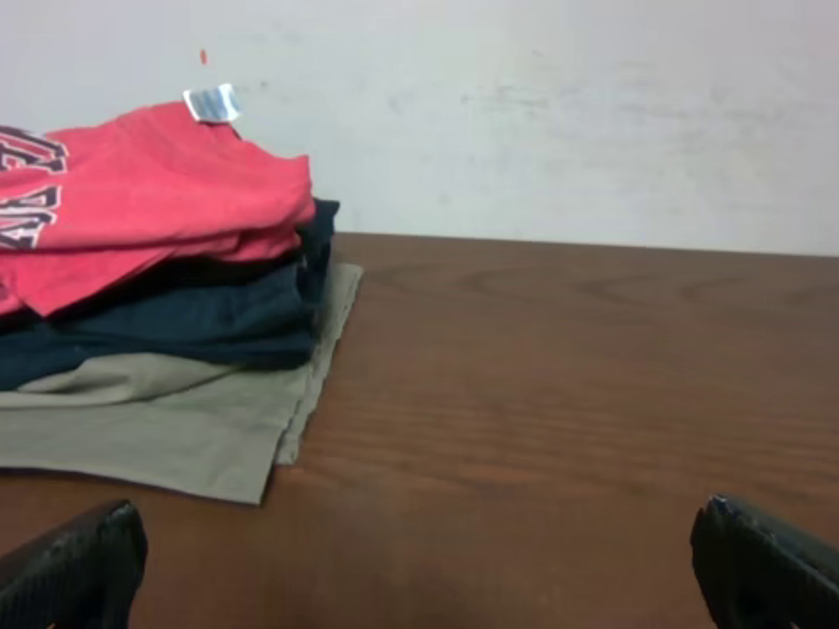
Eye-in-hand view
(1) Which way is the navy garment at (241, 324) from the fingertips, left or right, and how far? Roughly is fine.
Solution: Left 11 cm.
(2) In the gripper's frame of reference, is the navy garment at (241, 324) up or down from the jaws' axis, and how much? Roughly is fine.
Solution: Down 8 cm.
